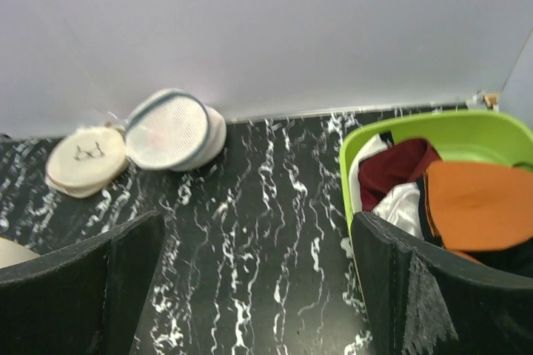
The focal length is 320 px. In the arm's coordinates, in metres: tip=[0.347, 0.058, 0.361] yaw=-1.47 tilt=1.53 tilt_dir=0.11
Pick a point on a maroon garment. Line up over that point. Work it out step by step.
Maroon garment: at (397, 166)
Where the gripper would land: (317, 348)
Error right in the image ≈ 0.139 m
Error up in the image ≈ 0.202 m
Image right, in the arm's axes = (cos(yaw), sin(yaw)) = (cos(-1.47), sin(-1.47)) = (0.101, -0.995)
Image up, in the arm's axes = (-sin(yaw), cos(yaw)) = (0.995, 0.101)
Move = error right · image right + error up · image up = 0.139 · (0.101, -0.995) + 0.202 · (0.995, 0.101) = (0.215, -0.118) m
Goal = tip + move = (0.347, 0.058) + (0.215, -0.118) = (0.562, -0.060) m
Distance to move = √(0.215² + (-0.118)²) = 0.245 m
Lined up to begin with (within 0.02 m)? 0.245 ≥ 0.02, so no
